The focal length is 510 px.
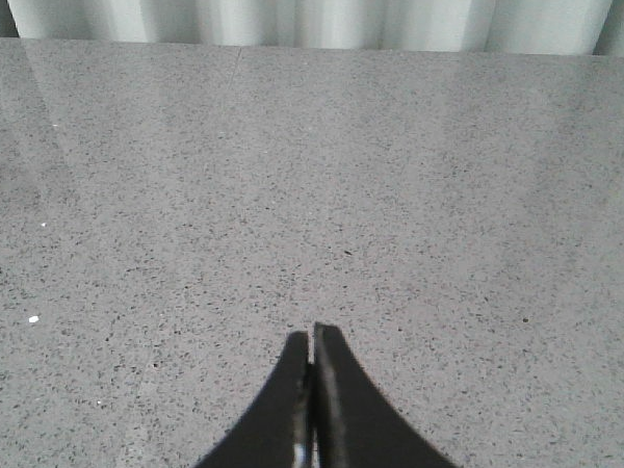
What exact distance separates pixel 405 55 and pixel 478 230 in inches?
12.35

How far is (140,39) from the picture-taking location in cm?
63.6

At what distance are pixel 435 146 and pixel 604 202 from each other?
0.148 m

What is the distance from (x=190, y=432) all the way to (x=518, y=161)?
36.0 cm

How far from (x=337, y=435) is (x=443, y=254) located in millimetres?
318

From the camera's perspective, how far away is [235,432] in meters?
0.075

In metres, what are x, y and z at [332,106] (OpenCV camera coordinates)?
(0.021, -0.133, 0.533)

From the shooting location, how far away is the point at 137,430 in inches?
10.84

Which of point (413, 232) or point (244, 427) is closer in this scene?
point (244, 427)

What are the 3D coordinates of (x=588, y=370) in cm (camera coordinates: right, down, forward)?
(16.4, 8.1, 31.1)

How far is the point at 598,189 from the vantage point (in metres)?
0.441

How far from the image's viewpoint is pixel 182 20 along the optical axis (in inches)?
25.57

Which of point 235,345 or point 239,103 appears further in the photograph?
point 239,103

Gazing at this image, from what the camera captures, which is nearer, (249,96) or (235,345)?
(235,345)

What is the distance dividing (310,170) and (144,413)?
0.246m

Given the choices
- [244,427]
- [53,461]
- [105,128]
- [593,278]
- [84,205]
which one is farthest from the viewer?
[105,128]

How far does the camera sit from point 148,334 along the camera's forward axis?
0.320m

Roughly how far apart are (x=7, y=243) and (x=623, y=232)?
463 mm

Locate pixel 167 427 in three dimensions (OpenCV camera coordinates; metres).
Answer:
(-0.077, 0.104, 0.277)

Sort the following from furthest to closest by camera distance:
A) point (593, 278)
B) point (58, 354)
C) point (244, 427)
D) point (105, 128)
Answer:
point (105, 128) → point (593, 278) → point (58, 354) → point (244, 427)

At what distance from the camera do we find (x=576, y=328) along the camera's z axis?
33.3cm

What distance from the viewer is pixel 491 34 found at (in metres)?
0.658

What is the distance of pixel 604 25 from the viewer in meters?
0.650
